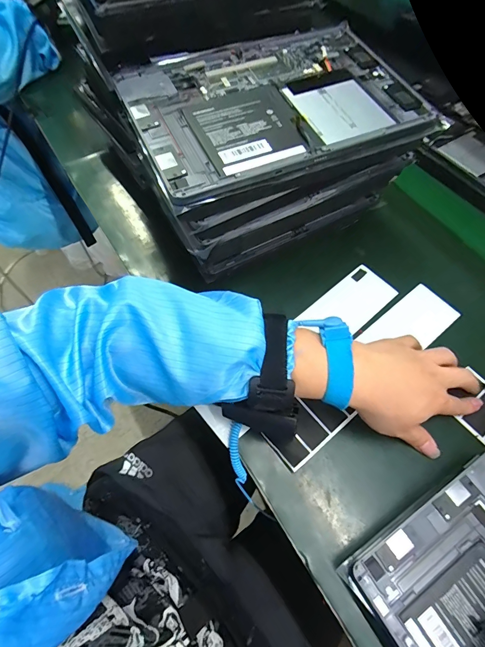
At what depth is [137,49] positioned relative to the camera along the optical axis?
34.8cm

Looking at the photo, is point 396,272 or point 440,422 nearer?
point 440,422

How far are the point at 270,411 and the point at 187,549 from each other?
9.21 inches

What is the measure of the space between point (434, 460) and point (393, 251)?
246 millimetres

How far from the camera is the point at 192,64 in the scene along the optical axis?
0.335 meters

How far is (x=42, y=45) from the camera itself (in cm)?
58.2

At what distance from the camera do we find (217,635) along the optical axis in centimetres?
34.5

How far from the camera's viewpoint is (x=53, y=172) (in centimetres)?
84.1

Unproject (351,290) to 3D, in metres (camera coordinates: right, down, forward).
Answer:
(0.132, -0.040, 0.421)

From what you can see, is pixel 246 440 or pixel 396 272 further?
pixel 396 272

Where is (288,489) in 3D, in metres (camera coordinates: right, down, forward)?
(0.042, 0.150, 0.314)

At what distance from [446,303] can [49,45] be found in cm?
74.0

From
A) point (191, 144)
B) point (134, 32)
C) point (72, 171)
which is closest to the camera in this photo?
point (191, 144)

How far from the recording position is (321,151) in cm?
29.1

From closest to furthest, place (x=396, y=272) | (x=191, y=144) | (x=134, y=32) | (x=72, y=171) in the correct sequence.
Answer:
(x=191, y=144)
(x=134, y=32)
(x=396, y=272)
(x=72, y=171)

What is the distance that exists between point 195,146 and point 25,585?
311 mm

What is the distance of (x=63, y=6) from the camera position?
395 mm

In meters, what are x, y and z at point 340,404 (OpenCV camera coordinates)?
(0.076, 0.063, 0.271)

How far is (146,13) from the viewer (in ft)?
1.051

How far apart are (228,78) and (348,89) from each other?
114 mm

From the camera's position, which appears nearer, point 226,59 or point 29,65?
point 226,59

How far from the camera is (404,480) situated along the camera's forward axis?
1.063ft

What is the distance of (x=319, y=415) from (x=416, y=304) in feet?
0.602
